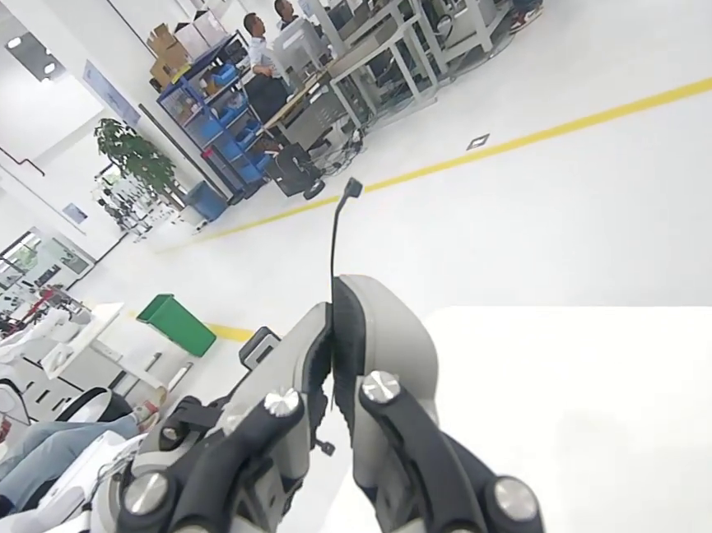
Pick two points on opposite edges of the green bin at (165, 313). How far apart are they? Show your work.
Real size ≈ 48.6 cm
Edges: (149, 304), (212, 343)
Apparent size = √((212 − 149)² + (343 − 304)²) = 74 px
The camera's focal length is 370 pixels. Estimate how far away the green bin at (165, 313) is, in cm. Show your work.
Depth = focal length × real size / apparent size = 370 × 48.6 / 74 = 243.0 cm
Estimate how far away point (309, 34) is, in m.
3.773
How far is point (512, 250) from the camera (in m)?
1.577
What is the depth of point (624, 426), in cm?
33.7
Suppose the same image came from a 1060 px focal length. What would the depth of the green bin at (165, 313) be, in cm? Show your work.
Depth = focal length × real size / apparent size = 1060 × 48.6 / 74 = 696.2 cm
